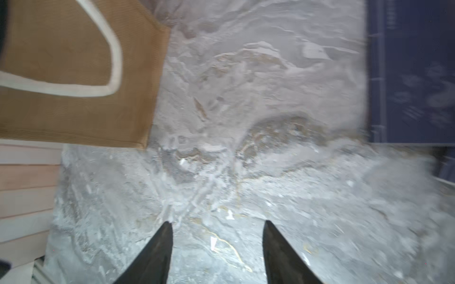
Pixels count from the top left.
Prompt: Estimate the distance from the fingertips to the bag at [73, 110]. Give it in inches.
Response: around 10.4 inches

